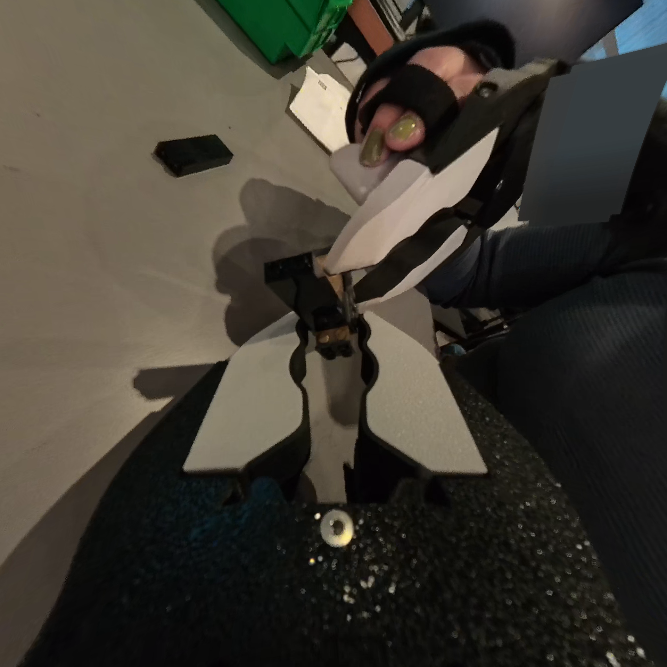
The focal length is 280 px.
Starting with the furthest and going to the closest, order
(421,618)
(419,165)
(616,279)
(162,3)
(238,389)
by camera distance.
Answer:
(616,279) → (162,3) → (419,165) → (238,389) → (421,618)

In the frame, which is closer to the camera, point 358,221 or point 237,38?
point 358,221

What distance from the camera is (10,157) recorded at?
106 millimetres

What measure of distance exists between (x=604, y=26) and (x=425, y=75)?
10.518 feet

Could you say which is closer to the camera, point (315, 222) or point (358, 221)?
point (358, 221)

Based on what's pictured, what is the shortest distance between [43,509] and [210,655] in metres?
0.077

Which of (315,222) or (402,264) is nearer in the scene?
(402,264)

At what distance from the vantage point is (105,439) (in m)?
0.093

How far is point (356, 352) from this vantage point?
0.676ft

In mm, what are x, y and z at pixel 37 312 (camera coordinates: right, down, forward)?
(-99, -7, 94)

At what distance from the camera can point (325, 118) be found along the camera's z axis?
314 millimetres

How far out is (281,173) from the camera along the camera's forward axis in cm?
23.5

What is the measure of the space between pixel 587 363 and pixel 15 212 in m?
0.354

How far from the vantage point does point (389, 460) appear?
6.8cm

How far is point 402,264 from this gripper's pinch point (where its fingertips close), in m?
0.048

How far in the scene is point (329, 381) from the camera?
0.176 meters

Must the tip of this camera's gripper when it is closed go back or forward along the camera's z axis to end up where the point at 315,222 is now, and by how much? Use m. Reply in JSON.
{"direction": "forward", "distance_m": 0.097}

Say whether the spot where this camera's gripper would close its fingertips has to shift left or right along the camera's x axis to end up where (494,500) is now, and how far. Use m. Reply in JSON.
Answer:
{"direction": "right", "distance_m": 0.033}

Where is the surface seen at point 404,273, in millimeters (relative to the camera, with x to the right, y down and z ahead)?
(38, -32, 150)

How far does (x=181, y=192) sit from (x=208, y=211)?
16mm

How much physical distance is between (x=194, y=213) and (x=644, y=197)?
0.718 ft

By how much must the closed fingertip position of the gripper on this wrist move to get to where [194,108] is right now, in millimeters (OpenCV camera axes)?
(-95, -145, 47)

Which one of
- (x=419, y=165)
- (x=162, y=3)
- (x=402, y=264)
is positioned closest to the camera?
(x=419, y=165)

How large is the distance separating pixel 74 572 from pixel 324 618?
0.043 meters

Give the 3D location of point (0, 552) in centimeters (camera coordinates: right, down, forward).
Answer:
(-8.4, 5.5, 7.1)

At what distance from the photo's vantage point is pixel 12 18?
0.421ft

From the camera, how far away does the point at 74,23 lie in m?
0.151
